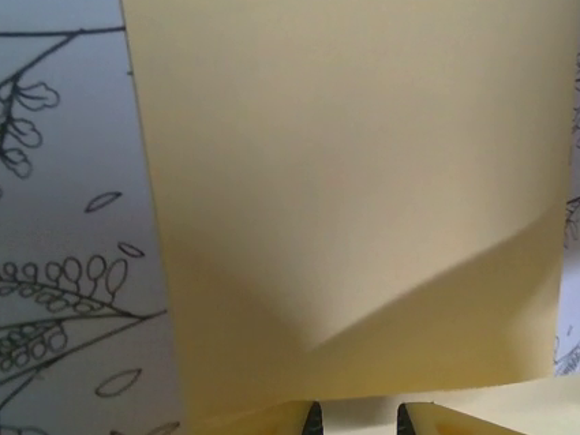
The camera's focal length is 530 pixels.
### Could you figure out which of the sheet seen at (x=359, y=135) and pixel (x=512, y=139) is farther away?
Pixel (x=512, y=139).

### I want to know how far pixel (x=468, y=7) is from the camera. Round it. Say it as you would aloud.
Ten centimetres.

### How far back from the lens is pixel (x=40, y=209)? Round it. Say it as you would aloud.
Seven centimetres.

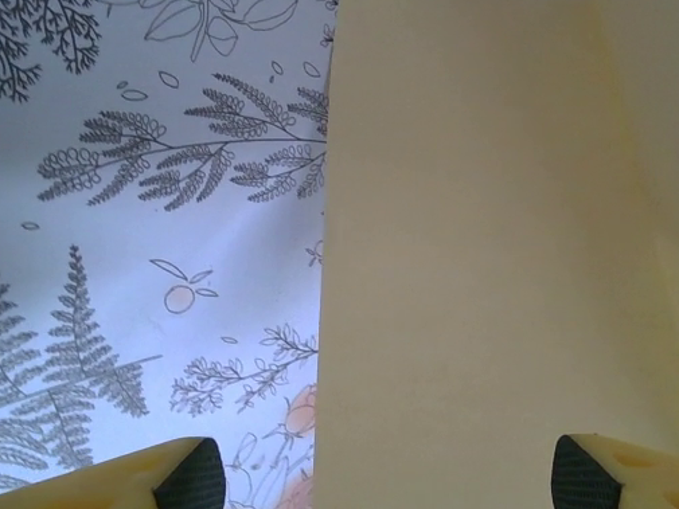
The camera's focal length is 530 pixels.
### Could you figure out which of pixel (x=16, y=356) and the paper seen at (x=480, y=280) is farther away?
The paper seen at (x=480, y=280).

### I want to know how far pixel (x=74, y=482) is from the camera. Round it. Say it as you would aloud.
Eight centimetres.

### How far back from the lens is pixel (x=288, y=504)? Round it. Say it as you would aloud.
Nineteen centimetres.

